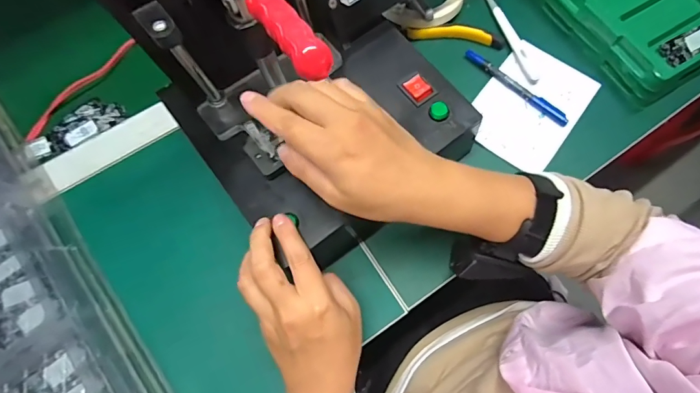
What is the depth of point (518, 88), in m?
0.436
